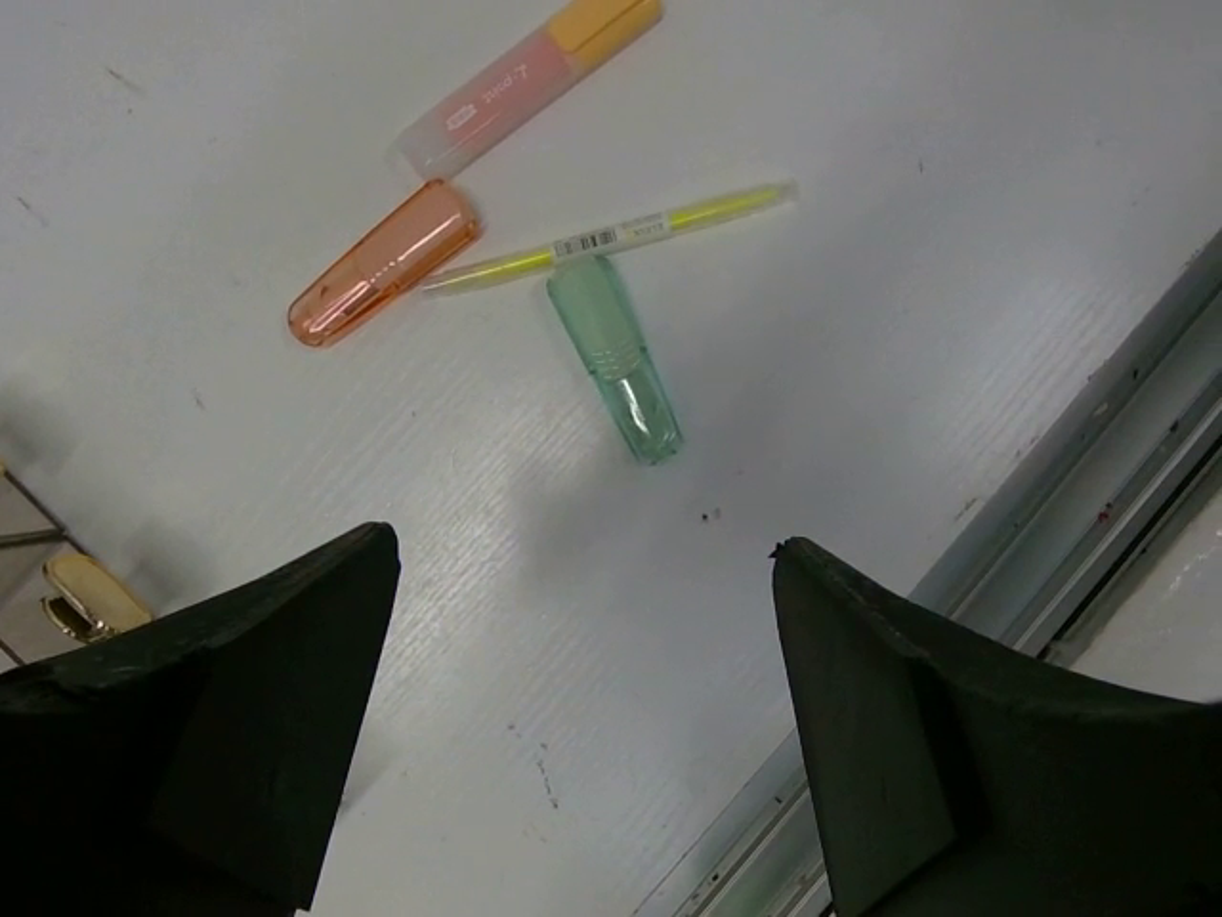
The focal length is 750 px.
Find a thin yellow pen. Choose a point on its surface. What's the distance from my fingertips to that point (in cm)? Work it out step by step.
Where the fingertips would meet: pixel (580, 549), depth ≈ 14.9 cm
Thin yellow pen: pixel (669, 224), depth ≈ 29.7 cm
Forward = object depth - fingertip depth = 29.7 - 14.9 = 14.8 cm
Right of the fingertips ≈ 2.9 cm
Down from the fingertips ≈ -11.2 cm
Distance = sqrt(forward^2 + right^2 + down^2) = sqrt(14.8^2 + 2.9^2 + (-11.2)^2) = 18.8 cm
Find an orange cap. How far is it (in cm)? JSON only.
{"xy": [592, 29], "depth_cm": 28.6}
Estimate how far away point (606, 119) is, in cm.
30.0
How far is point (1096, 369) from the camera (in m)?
0.30
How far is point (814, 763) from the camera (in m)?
0.12
